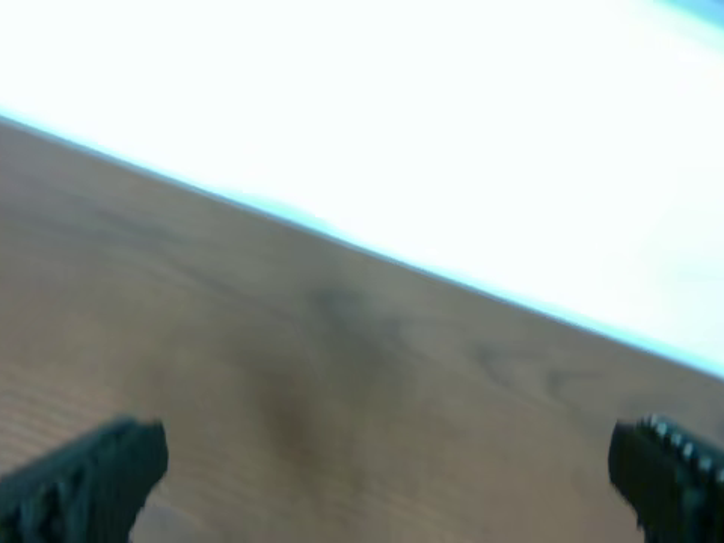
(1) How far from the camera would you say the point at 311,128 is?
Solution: Approx. 513 mm
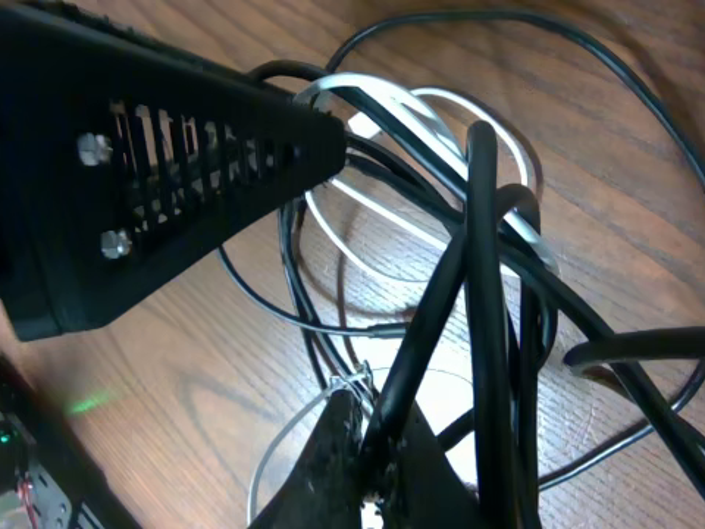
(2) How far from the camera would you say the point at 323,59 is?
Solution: Approx. 258 mm
